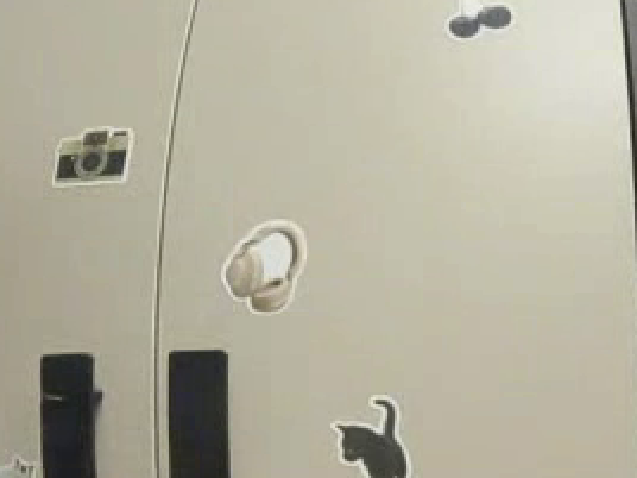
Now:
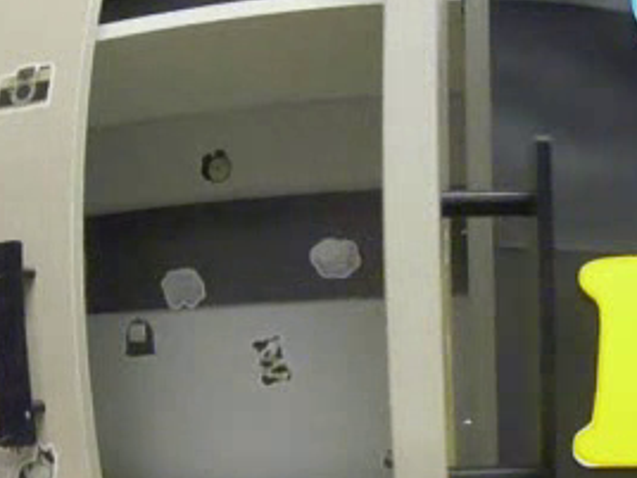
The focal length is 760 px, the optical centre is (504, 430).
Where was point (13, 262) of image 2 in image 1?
[80, 377]
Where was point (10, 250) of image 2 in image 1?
[77, 363]
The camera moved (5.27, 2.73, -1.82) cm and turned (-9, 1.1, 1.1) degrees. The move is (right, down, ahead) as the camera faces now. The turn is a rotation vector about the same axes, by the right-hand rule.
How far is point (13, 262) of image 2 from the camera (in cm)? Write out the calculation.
In image 1: (80, 377)
Lens distortion: too large to triangulate
Depth by eye ≈ 37.7 cm
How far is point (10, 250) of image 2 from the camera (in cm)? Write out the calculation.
In image 1: (77, 363)
Lens distortion: too large to triangulate
Depth by eye ≈ 37.4 cm
